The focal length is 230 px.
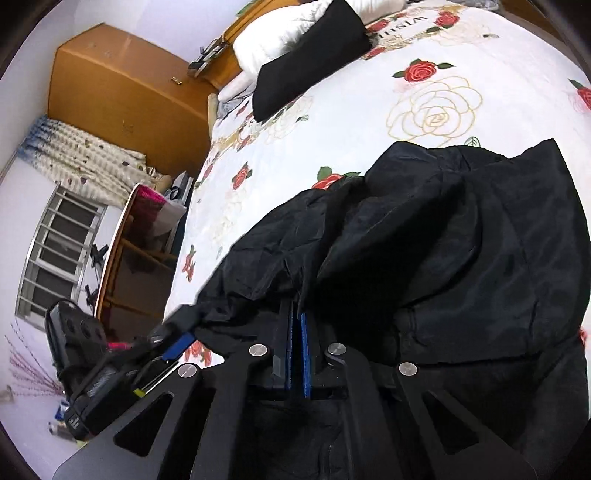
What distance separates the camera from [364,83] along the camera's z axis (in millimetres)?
423

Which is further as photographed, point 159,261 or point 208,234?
point 159,261

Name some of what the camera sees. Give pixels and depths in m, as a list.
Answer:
- desk (115, 247): 0.773 m

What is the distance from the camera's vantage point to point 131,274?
1290mm

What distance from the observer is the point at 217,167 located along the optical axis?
0.93m

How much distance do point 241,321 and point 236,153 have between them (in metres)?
0.82

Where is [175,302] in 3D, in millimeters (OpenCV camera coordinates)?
(-425, 196, 718)

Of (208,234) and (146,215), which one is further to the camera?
(146,215)

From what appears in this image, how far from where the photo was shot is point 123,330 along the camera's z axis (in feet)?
3.43

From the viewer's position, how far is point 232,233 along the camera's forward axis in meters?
0.56

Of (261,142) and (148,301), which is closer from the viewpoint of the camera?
(261,142)

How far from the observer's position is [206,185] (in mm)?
928

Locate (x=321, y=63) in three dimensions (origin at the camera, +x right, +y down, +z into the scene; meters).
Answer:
(0.085, -0.574, 0.530)

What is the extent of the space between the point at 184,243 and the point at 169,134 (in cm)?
96.9

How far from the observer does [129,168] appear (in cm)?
135.6

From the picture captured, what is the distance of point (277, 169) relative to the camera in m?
0.52

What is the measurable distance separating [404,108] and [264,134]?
0.49 metres

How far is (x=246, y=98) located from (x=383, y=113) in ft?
3.58
